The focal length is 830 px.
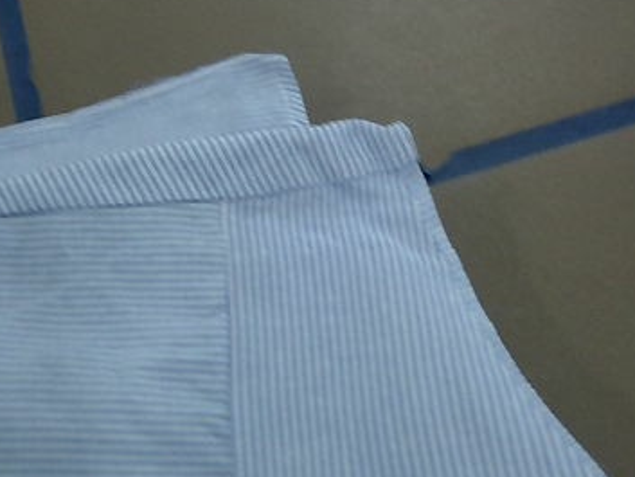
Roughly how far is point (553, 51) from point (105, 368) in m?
0.186

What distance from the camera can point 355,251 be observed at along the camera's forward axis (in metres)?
0.255

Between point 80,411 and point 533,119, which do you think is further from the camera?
point 533,119

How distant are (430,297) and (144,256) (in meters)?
0.089

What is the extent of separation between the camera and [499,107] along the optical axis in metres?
0.288

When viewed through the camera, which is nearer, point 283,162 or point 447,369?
point 447,369

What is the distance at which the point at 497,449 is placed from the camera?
0.230 metres

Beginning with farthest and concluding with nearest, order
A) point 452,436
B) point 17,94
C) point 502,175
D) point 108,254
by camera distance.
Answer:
point 17,94, point 502,175, point 108,254, point 452,436

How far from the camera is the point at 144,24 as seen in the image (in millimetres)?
307

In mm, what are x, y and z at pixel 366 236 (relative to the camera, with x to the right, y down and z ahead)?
(15, -1, 257)

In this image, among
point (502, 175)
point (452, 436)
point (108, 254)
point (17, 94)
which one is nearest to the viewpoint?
point (452, 436)

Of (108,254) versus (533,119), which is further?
(533,119)

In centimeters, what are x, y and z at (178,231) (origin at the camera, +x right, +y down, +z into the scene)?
(-4.3, -0.2, 26.1)

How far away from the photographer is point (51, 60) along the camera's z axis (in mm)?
306

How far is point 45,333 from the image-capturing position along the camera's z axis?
9.87 inches

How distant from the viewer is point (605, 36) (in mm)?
295

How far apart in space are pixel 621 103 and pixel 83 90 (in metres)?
0.191

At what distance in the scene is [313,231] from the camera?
0.259 m

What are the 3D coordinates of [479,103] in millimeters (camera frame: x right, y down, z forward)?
(56, -47, 288)

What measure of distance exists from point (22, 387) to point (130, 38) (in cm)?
13.3

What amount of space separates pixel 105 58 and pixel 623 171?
18.7 centimetres

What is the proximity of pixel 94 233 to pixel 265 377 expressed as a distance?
7.2 cm

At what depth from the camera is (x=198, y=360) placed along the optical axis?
245 millimetres
